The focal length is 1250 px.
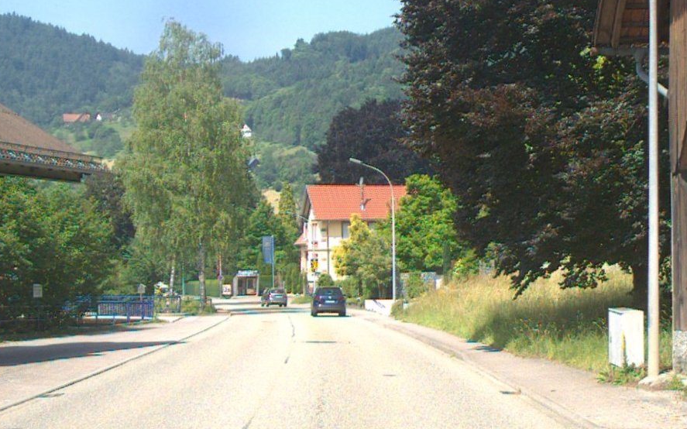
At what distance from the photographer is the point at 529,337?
25232 millimetres

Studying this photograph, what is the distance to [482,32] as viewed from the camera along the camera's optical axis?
24535 mm

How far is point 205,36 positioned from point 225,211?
10192 mm

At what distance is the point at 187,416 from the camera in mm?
14374

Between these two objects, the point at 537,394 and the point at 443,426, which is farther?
the point at 537,394

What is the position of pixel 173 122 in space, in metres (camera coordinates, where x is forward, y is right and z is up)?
(76.50, -10.27, 5.27)

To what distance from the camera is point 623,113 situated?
72.1 feet

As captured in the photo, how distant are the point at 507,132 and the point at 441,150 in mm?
3626

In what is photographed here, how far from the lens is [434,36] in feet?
80.3

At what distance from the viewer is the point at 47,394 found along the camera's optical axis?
19.0 meters

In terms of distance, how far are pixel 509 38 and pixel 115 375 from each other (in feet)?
36.3

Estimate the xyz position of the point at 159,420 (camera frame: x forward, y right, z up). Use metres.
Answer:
(14.13, -2.06, -2.22)

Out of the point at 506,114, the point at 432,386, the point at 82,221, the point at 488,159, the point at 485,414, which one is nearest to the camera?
the point at 485,414

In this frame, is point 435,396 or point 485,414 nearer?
point 485,414

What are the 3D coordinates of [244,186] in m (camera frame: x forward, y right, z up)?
(78.17, -6.11, 1.67)

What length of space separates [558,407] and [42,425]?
20.2ft

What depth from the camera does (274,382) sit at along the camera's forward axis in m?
19.1

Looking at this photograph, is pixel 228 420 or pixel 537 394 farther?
pixel 537 394

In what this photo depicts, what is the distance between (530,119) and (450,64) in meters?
2.09

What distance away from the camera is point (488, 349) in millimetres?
27179

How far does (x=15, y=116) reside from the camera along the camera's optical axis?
34.7m

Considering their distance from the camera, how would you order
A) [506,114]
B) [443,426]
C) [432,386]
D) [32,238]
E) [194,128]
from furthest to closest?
1. [194,128]
2. [32,238]
3. [506,114]
4. [432,386]
5. [443,426]

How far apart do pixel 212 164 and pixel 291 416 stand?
62.4 meters
